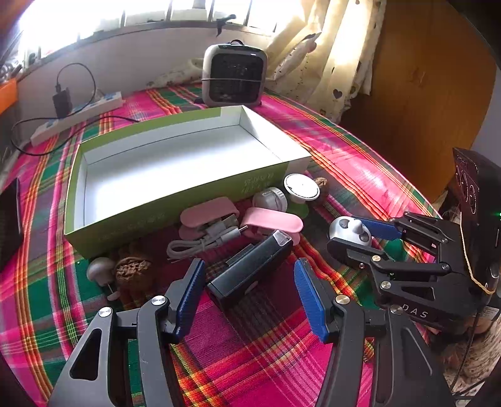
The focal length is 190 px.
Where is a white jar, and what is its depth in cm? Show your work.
Location: (271, 199)
Edges: (253, 195), (287, 200)
Size in the image = √((287 - 253)² + (200 - 195)²) = 34 px
Actual size ≈ 2.8 cm
Depth = focal length × actual size / size in the image = 190 × 2.8 / 34 = 15.6 cm
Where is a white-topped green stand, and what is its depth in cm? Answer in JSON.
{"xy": [300, 188], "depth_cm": 16.2}
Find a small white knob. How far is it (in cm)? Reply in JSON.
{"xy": [100, 271], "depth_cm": 9.5}
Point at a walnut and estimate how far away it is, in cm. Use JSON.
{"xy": [133, 272], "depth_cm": 10.0}
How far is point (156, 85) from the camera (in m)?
0.402
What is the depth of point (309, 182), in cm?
17.0
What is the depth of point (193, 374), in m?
0.084
